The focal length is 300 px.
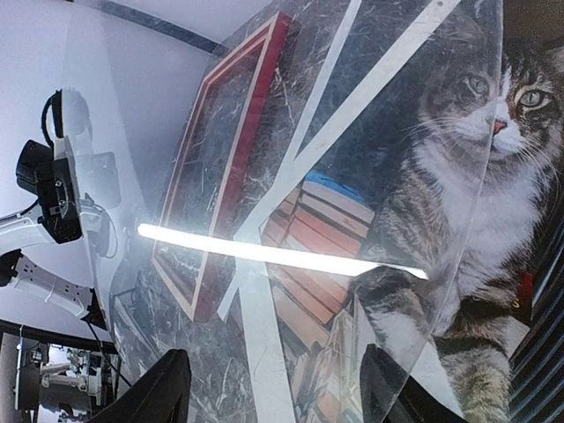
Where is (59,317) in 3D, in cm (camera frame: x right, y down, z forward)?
(-66.5, 32.8, 73.3)

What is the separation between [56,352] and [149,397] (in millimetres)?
1477

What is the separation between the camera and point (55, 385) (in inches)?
40.90

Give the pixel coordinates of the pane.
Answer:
(335,176)

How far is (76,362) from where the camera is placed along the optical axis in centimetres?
113.2

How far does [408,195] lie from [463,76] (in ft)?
0.259

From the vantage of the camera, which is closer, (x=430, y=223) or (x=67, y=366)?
(x=430, y=223)

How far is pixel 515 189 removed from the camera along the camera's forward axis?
0.107 m

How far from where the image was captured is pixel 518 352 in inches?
3.46

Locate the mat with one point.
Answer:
[264,335]

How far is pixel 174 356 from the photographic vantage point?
0.084 m

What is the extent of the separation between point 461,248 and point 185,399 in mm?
135

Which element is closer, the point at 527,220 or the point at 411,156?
the point at 527,220

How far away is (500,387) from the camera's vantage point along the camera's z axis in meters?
0.089

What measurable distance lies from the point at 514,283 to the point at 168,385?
13.8cm

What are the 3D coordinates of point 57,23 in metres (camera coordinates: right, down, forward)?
(-0.613, -0.535, 0.585)

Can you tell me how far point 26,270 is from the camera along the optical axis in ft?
1.520

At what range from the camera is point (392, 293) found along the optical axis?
15.0 cm

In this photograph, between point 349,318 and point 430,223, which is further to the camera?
point 349,318
